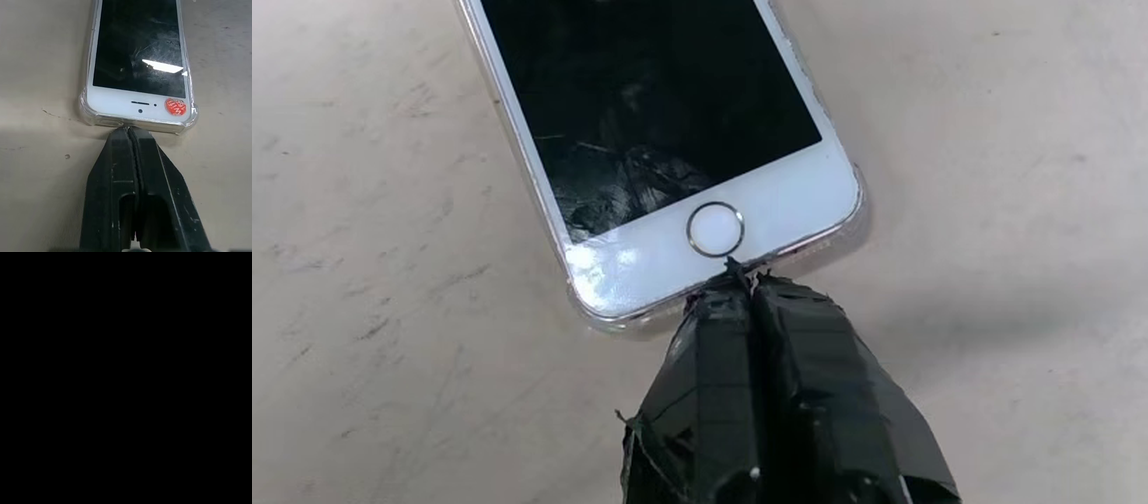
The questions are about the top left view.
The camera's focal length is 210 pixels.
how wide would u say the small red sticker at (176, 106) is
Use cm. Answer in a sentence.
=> The small red sticker at (176, 106) measures 1.2 centimeters across.
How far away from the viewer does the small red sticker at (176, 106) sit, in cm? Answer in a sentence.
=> The small red sticker at (176, 106) has a depth from the camera of 10.7 centimeters.
